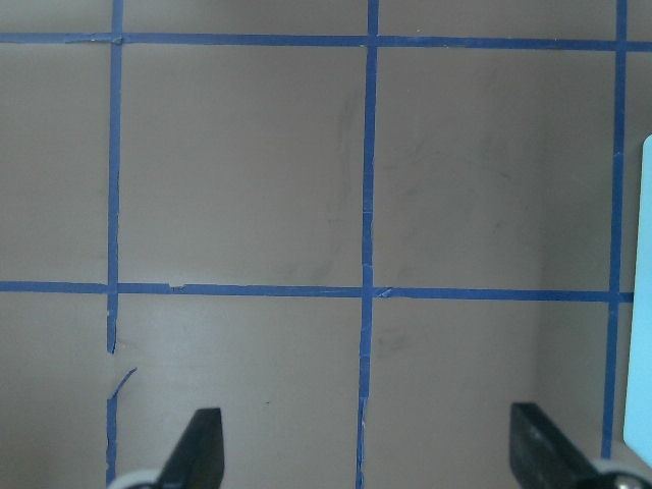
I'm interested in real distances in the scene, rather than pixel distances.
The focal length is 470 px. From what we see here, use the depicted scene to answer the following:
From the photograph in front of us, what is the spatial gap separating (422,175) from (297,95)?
14.1 cm

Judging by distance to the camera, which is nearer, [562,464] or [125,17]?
[562,464]

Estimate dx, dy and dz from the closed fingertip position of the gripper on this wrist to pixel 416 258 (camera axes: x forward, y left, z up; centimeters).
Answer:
(29.4, -7.3, 4.5)

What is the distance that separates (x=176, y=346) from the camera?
18.12 inches

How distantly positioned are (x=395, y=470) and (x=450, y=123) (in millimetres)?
339

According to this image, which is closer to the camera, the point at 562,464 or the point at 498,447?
the point at 562,464

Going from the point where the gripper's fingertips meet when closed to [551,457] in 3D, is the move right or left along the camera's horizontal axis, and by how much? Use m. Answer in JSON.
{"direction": "right", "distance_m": 0.044}

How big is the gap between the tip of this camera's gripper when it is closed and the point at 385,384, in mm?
313

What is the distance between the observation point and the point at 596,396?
0.46 m

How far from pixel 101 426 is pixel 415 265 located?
345 mm

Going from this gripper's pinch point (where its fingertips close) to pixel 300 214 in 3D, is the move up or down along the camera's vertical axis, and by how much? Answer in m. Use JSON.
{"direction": "up", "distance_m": 0.087}

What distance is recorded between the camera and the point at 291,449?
463 millimetres

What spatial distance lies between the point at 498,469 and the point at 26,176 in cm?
53.9

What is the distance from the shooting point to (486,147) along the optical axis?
1.476 feet

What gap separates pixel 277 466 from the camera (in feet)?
1.52

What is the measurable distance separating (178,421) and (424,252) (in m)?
0.29

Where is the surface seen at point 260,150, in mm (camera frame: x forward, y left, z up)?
(452, 65, 90)

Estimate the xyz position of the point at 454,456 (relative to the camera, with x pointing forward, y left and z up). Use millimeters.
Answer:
(462, -124, -207)

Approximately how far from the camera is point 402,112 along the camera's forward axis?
1.473 feet

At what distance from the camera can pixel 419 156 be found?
0.45 meters

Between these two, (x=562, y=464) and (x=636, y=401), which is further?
(x=636, y=401)

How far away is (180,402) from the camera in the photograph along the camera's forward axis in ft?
1.52

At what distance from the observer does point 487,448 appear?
0.46m

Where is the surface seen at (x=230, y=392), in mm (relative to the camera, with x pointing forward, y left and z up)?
(461, 95, -144)

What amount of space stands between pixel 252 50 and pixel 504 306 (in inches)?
13.49
